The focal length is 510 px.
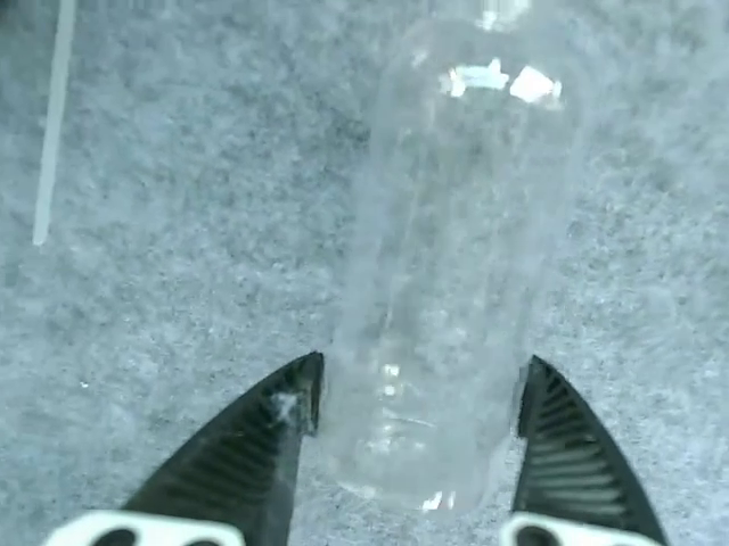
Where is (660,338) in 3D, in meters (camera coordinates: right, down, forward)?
(0.084, 0.019, 0.154)

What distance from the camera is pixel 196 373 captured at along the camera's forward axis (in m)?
0.157

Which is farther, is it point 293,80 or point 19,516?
point 19,516

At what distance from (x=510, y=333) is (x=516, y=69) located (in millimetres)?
74

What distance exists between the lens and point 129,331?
152mm

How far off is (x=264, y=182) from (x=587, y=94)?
8.6 cm

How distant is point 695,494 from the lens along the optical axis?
17.5cm

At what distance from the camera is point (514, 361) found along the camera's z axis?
6.19 inches

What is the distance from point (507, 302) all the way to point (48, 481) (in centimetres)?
16.1

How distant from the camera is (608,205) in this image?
0.461ft

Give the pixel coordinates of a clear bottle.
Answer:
(456, 262)

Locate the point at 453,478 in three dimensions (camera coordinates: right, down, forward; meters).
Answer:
(0.025, 0.068, 0.171)

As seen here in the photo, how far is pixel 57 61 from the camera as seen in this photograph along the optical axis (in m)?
0.127

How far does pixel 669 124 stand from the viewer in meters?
0.134

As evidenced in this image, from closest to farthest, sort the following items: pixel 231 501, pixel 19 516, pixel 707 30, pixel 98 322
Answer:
1. pixel 231 501
2. pixel 707 30
3. pixel 98 322
4. pixel 19 516

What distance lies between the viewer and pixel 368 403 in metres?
0.162

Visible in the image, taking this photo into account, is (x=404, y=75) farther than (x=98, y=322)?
No

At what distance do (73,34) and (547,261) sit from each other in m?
0.135
